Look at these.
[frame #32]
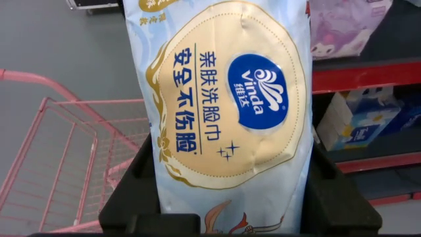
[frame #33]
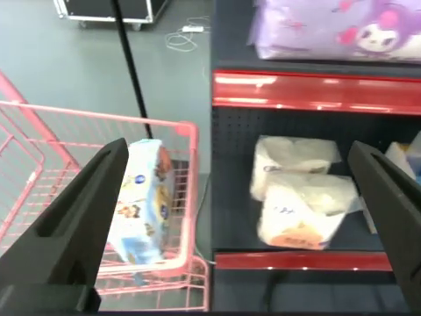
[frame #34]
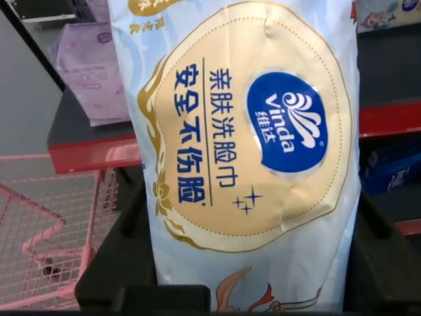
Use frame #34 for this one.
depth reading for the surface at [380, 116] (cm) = 37.0
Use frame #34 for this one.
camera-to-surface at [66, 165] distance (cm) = 39.8
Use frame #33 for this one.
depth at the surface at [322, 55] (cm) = 32.2
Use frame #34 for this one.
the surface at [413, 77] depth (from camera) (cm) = 39.0
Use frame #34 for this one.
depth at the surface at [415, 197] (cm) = 72.3
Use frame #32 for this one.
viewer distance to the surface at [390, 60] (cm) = 37.7
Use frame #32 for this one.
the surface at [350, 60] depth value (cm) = 38.1
